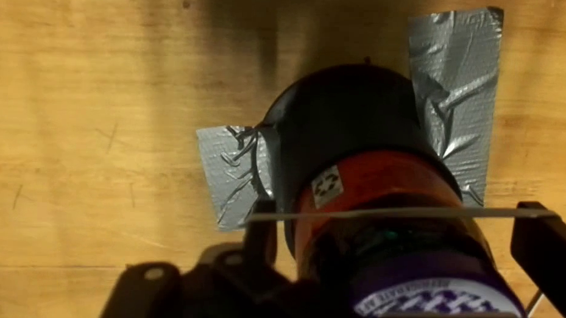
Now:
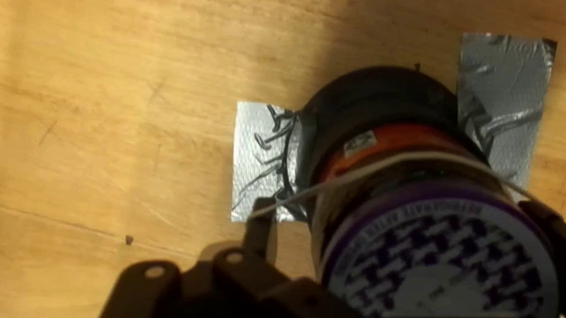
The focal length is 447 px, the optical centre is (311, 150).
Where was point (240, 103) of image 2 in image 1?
[199, 131]
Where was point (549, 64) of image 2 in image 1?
[498, 31]
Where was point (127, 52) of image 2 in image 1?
[69, 107]
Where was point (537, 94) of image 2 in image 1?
[490, 61]
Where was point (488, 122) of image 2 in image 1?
[446, 97]
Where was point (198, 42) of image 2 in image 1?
[139, 83]
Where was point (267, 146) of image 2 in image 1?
[236, 163]
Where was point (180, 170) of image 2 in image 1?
[159, 201]
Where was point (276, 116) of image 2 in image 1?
[237, 135]
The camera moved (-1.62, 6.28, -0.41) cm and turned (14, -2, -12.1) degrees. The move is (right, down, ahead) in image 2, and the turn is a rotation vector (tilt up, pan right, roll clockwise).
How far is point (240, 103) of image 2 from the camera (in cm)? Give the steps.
Match in image 1: (199, 131)
Lens distortion: small
Corrected for the turn = (199, 131) rotated by (-14, 2, 12.1) degrees = (209, 219)
Disparity in y = 219 - 103 = 116 px
Pixels from centre = 219 - 150 = 69 px
Depth = (focal length * move down - pixels from centre * move ahead) / disparity = (447 * 6.28 - 69 * (-0.41)) / 116 = (2807.16 - (-28.29)) / 116 = 2835.45 / 116 = 24.4 cm
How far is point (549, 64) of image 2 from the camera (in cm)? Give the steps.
Match in image 1: (498, 31)
Lens distortion: small
Corrected for the turn = (498, 31) rotated by (-14, 2, 12.1) degrees = (521, 184)
Disparity in y = 184 - 64 = 120 px
Pixels from centre = 184 - 150 = 34 px
Depth = (focal length * move down - pixels from centre * move ahead) / disparity = (447 * 6.28 - 34 * (-0.41)) / 120 = (2807.16 - (-13.94)) / 120 = 2821.1 / 120 = 23.5 cm
